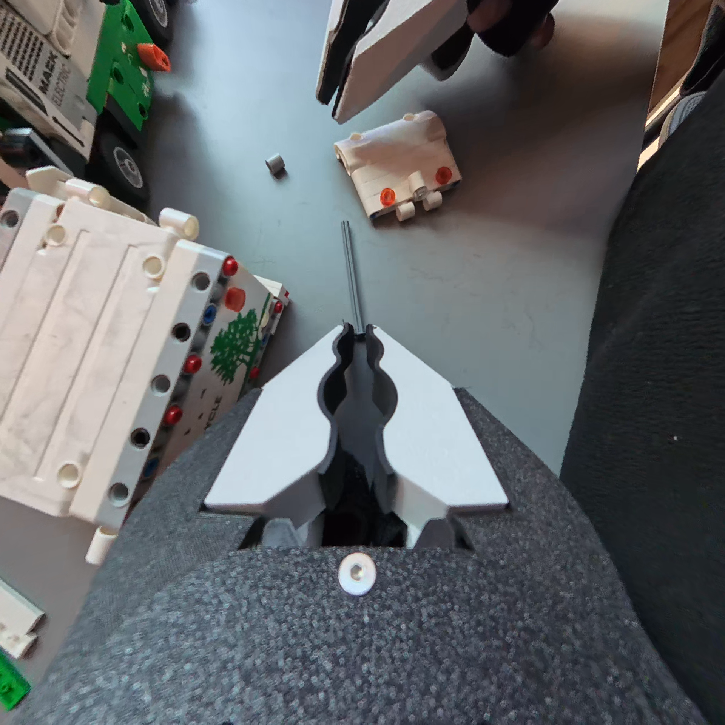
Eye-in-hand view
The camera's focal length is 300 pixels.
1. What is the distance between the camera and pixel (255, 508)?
Its depth is about 0.06 m.
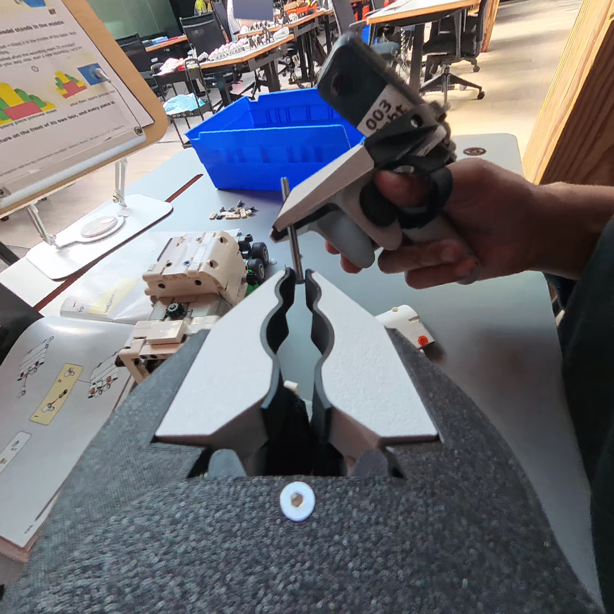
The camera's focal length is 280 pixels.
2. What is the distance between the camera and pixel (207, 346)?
Its depth is about 0.09 m.
